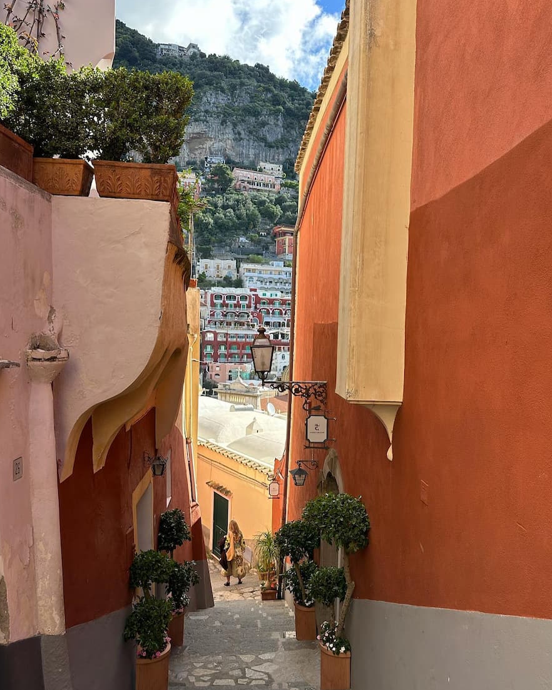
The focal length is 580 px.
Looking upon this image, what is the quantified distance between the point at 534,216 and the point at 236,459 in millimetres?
15178

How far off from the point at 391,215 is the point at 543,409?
217 cm

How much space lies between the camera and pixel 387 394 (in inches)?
156

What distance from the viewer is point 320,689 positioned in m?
5.58

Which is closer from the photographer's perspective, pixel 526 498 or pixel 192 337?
pixel 526 498

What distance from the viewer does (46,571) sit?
133 inches

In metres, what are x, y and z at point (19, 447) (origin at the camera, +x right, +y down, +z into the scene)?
(-1.44, 0.58, 3.27)

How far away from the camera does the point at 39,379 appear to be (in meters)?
3.39

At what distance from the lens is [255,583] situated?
1467cm

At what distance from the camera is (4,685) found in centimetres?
312

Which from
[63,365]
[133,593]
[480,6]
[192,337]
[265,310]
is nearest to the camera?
[480,6]

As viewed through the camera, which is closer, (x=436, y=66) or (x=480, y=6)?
(x=480, y=6)

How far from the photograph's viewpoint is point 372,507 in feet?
15.8

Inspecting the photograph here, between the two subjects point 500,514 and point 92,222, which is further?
point 92,222

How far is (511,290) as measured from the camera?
243 centimetres

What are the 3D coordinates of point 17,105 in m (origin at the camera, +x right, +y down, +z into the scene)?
(-1.73, -1.60, 3.93)

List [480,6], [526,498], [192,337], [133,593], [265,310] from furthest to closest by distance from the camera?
[265,310]
[192,337]
[133,593]
[480,6]
[526,498]

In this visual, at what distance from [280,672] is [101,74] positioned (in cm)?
619

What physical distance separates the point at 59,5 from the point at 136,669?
23.7 ft

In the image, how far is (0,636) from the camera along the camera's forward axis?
3.11 m

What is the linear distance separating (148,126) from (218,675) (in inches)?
224

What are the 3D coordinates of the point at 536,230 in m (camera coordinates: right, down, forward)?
(0.99, -0.43, 2.23)

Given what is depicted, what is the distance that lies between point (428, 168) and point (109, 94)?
7.41ft
